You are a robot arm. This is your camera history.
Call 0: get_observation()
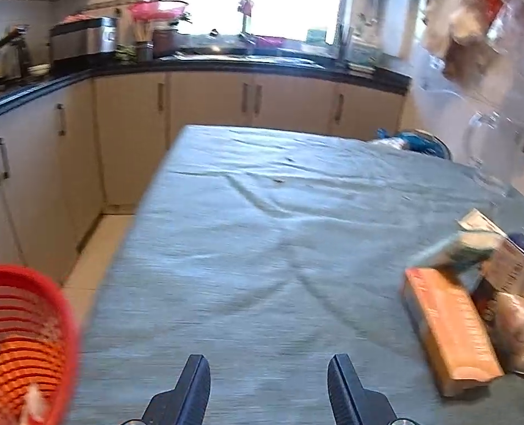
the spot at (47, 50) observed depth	54.9in.
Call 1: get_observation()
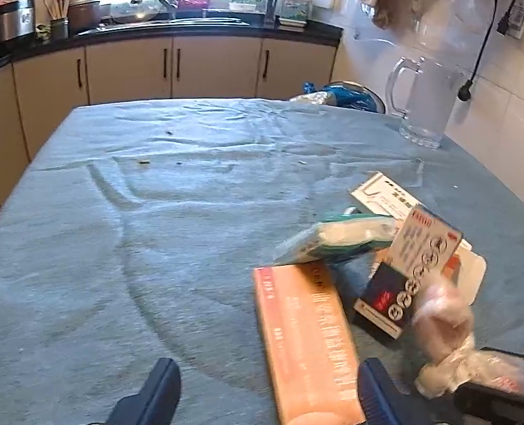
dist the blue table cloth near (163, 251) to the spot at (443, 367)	7.9in.
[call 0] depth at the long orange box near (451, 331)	7.4in.
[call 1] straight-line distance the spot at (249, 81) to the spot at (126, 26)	25.5in.
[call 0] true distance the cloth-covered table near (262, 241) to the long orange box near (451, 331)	6.8in.
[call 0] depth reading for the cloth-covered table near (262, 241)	11.7in.
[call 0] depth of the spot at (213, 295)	9.0in.
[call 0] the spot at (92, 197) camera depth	59.1in.
